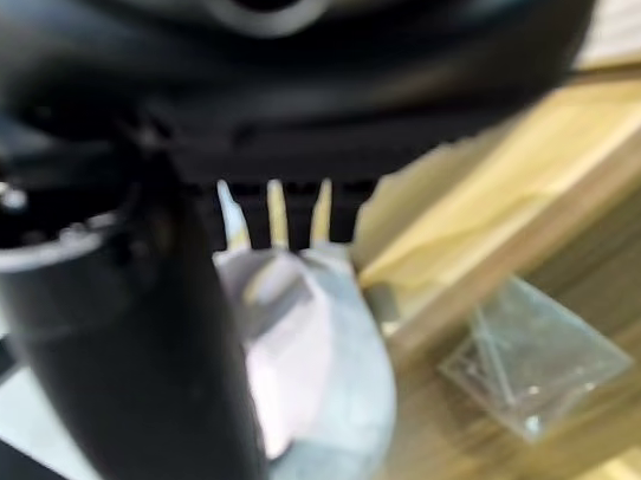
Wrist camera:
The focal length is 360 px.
**Pick the farther one: the spot at (353, 263) or the spot at (440, 141).**
the spot at (353, 263)

**what is distance of the spot at (345, 274) to the camera
Measure in centimetres.**
17.8 cm

**Estimate how far the spot at (556, 207) lies from the spot at (383, 212) in the physical scene. Measure in centimetres.**
13.1 cm

**From where this photo was taken, how far away is the spot at (556, 207)? Measure in centimetres.**
12.6 cm

**Which is closer: the spot at (327, 251), the spot at (529, 209)?**
the spot at (529, 209)

**How distant is the spot at (440, 141) from the spot at (353, 263)? Measure in centimetres.**
17.4 cm

**What is the true 3D distance from the spot at (529, 209) to the spot at (327, 251)? Measure in centimetres.**
9.1 cm

**does the spot at (383, 212) exceed 18 cm in distance from the camera
True or false?**
true

